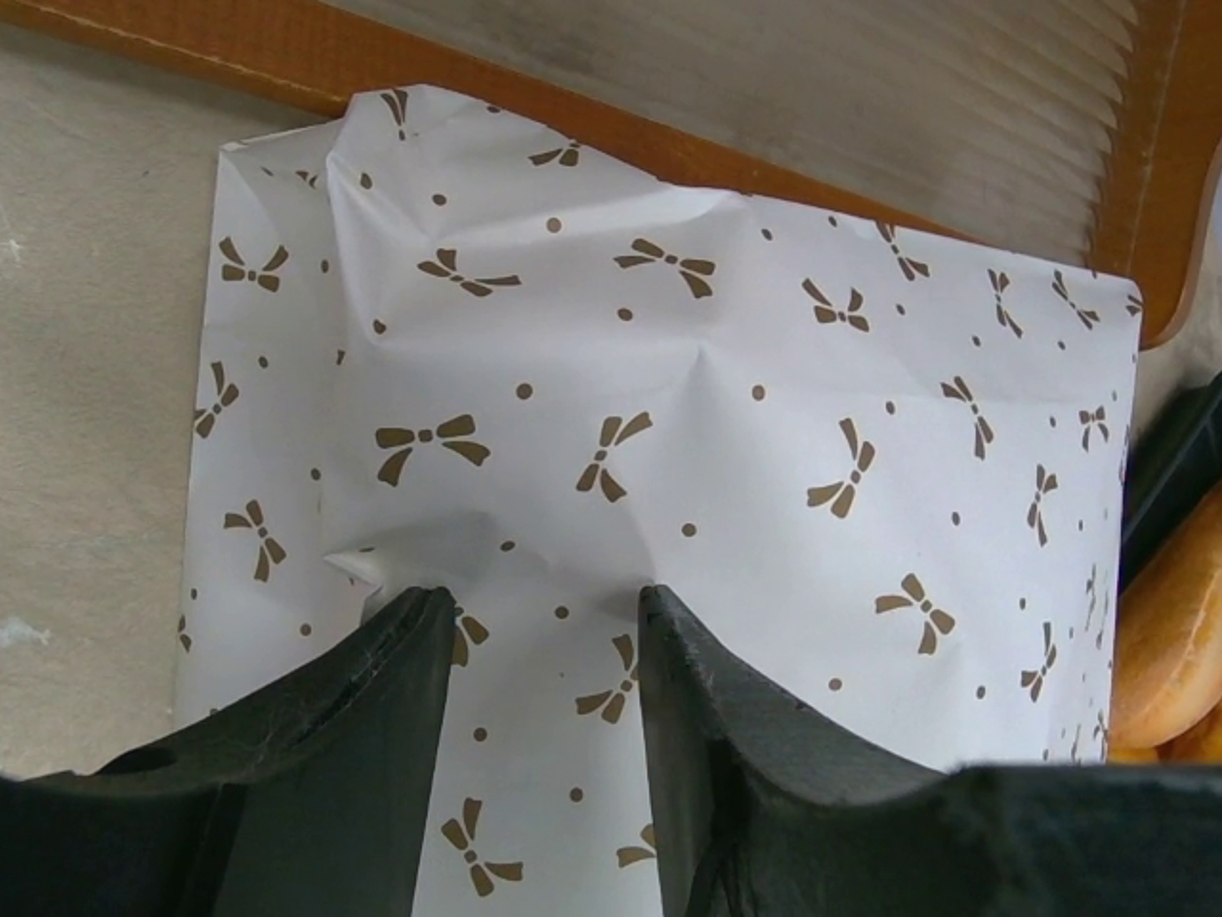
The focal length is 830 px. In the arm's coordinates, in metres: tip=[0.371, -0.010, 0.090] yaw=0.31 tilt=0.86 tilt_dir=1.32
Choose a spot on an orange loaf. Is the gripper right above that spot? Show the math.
Orange loaf: pixel (1203, 600)
Where the gripper would land: (541, 600)
Gap right in the image ≈ 0.376 m
Gap up in the image ≈ -0.070 m
Image right, in the arm's axes = (cos(yaw), sin(yaw)) = (cos(0.31), sin(0.31)) = (0.952, 0.305)
Image up, in the arm's axes = (-sin(yaw), cos(yaw)) = (-0.305, 0.952)
Move = gap right × image right + gap up × image up = 0.376 × (0.952, 0.305) + (-0.070) × (-0.305, 0.952) = (0.379, 0.048) m
Target = tip + move = (0.371, -0.010) + (0.379, 0.048) = (0.750, 0.038) m
Distance to move = √(0.379² + 0.048²) = 0.382 m
Lined up (within 0.02 m)? 0.382 ≥ 0.02, so no
